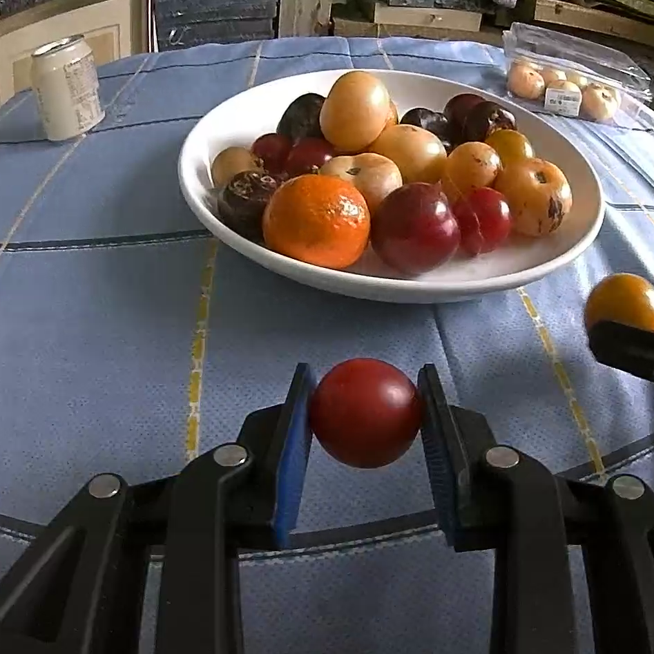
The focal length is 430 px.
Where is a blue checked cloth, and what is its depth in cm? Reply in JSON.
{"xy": [14, 354], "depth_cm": 15.1}
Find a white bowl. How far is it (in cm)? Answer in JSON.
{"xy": [255, 111], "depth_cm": 28.3}
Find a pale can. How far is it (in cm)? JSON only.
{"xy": [63, 70], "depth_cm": 26.0}
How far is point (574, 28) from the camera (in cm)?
110.7
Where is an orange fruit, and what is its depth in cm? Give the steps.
Pixel: (317, 217)
Endpoints: (268, 203), (369, 234)
Span in pixels = sqrt((369 - 268)**2 + (234 - 203)**2) = 106 px
Physical span ~ 4.3 cm
Depth = focal length * physical span / span in pixels = 430 * 4.3 / 106 = 17.4 cm
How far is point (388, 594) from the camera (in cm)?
10.7
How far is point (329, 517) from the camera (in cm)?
12.6
